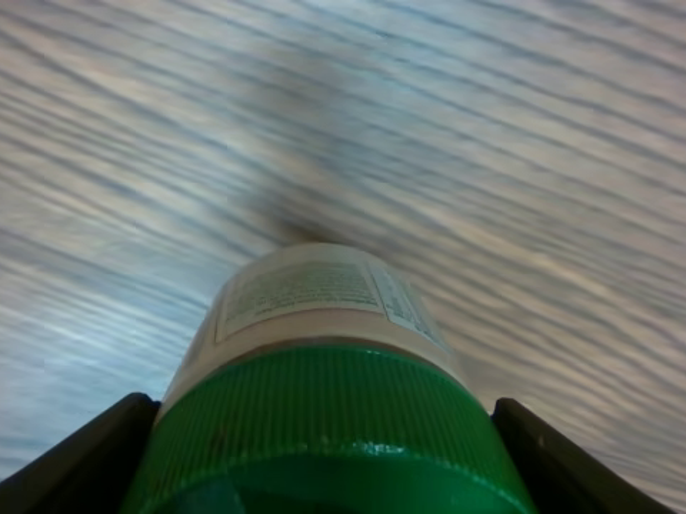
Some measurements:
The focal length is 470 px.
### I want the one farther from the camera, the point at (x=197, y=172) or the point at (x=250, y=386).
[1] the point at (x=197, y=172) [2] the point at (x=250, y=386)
1

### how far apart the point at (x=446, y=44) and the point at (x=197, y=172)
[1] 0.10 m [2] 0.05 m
1

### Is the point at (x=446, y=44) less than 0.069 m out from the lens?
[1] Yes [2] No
2

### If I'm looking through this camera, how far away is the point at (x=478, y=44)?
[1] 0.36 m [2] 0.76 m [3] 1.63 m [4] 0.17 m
4

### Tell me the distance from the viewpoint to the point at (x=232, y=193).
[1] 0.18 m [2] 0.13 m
1

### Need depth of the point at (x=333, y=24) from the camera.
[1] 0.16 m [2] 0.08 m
1

